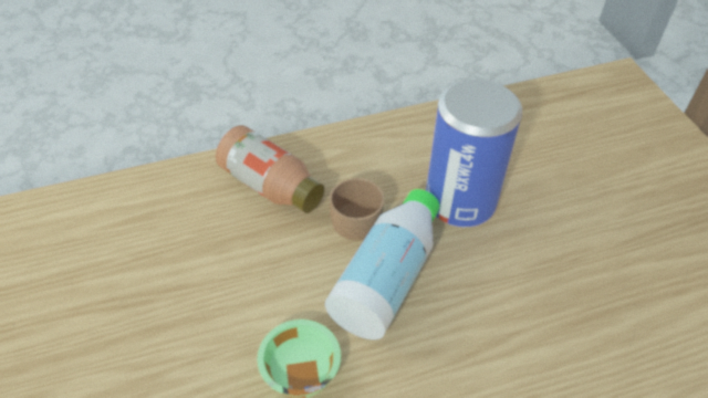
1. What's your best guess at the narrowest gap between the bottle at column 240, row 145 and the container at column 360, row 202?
0.010 m
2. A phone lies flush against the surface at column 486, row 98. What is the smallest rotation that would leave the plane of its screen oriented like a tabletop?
0 degrees
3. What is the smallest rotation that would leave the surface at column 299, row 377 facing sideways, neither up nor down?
90 degrees
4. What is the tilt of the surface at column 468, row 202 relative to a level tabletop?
90 degrees
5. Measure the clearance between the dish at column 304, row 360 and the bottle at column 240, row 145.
0.106 m
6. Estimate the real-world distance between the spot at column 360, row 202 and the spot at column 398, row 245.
0.101 m
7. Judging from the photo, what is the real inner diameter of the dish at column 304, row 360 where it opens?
0.053 m
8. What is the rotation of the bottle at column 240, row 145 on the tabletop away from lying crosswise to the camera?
39 degrees
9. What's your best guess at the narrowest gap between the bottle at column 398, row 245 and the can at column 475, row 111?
0.005 m
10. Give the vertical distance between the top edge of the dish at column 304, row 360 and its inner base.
0.013 m
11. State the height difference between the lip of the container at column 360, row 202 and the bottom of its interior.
0.029 m
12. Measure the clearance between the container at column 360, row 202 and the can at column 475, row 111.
0.043 m
